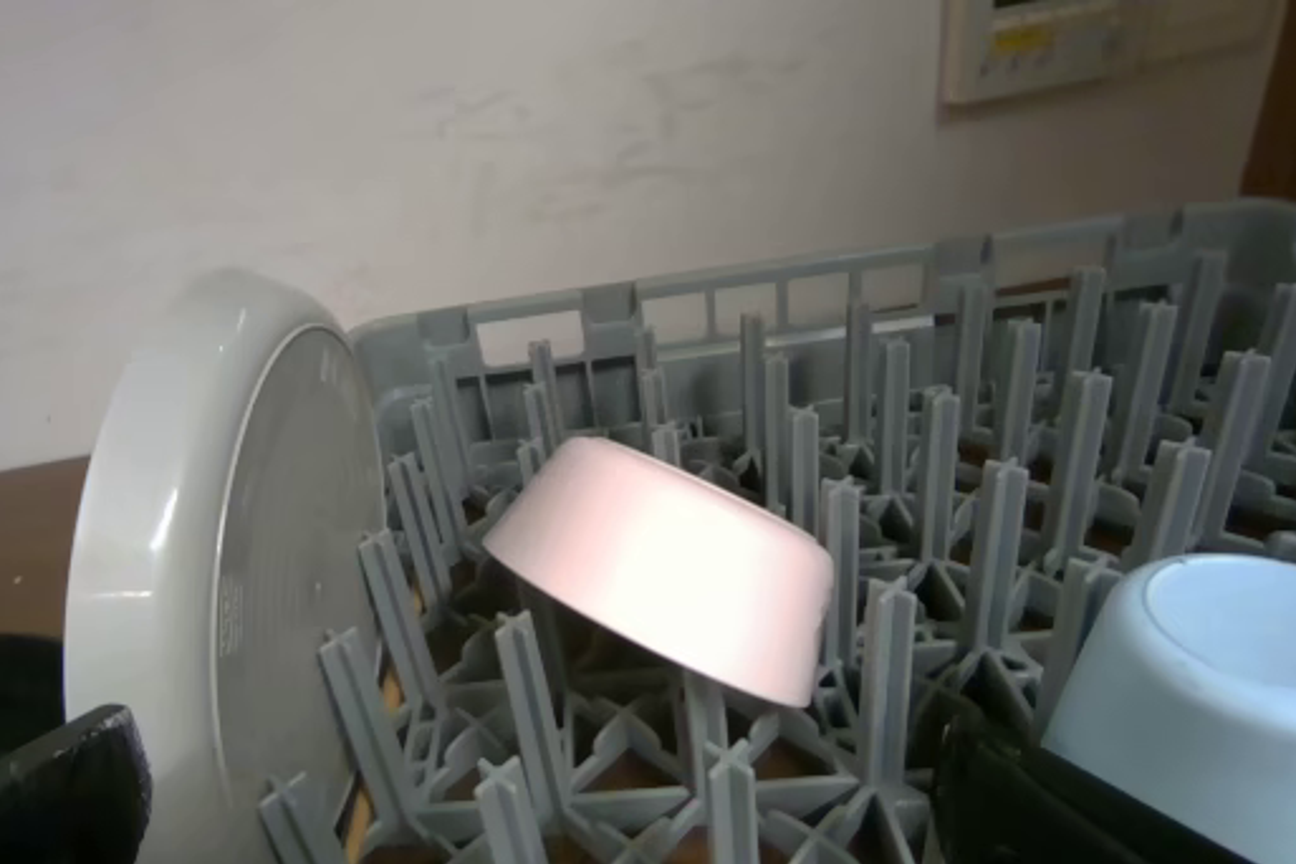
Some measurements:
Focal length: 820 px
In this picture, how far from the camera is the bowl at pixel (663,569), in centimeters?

23.6 centimeters

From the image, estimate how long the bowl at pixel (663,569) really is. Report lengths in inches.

4.1 inches

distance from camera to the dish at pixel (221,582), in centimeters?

20.1 centimeters

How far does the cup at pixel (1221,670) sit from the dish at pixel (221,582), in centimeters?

21.8 centimeters

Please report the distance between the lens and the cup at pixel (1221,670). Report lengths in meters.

0.162 meters

